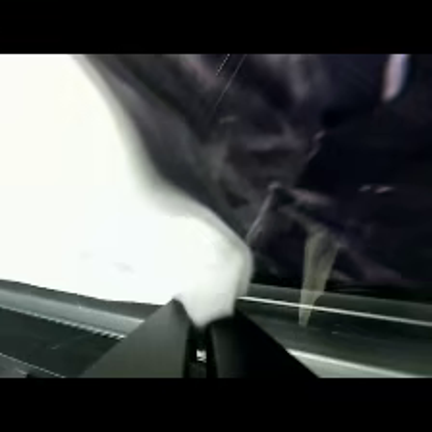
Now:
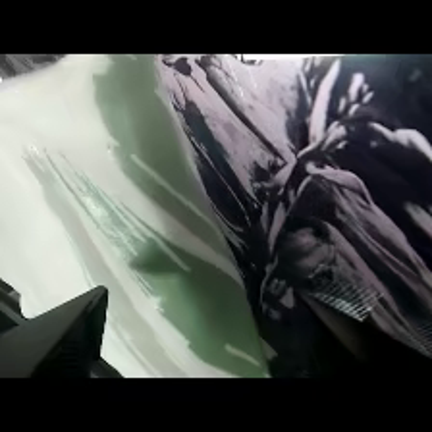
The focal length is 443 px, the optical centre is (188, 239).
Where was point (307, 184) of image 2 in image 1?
out of view
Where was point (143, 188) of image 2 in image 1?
out of view
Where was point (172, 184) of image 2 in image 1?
out of view
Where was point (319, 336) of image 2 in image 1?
on the gripper
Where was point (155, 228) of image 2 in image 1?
out of view
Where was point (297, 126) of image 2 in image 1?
out of view
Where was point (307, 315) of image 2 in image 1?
on the gripper
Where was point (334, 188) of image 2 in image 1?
out of view
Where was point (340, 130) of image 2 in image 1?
out of view
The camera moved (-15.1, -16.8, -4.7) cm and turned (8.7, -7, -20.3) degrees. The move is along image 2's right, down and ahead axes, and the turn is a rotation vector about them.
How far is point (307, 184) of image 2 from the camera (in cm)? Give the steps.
In image 1: out of view, so can't triangulate
Estimated depth ≈ 15.6 cm
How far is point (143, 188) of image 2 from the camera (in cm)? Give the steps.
In image 1: out of view, so can't triangulate
Estimated depth ≈ 22.7 cm
